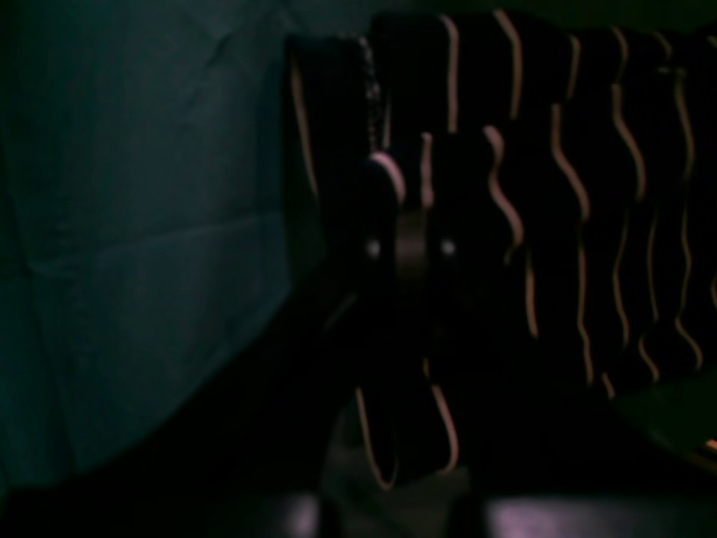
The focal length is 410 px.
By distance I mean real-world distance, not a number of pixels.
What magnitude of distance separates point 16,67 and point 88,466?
0.114m

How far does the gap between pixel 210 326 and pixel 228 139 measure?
0.061 m

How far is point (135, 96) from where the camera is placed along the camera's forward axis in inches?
5.00

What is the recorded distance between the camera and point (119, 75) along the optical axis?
0.125 metres

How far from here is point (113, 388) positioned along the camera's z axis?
0.133 m

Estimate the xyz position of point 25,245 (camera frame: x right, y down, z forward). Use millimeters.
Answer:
(-90, -6, 121)

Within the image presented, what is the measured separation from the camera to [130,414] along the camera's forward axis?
136 millimetres

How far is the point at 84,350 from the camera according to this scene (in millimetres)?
129

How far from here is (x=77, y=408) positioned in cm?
12.9

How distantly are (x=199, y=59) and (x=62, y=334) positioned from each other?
0.091m

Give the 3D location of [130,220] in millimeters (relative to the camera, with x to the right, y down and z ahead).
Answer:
(-68, -15, 130)

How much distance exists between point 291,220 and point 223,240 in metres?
0.023

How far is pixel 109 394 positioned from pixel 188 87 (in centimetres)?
9.7

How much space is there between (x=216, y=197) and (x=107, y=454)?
87 millimetres

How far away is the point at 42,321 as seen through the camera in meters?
0.124

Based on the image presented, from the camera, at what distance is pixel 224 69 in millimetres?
134

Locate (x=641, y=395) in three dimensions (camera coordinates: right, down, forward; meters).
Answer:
(0.149, 0.067, 0.196)

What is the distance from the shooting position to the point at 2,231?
0.118m
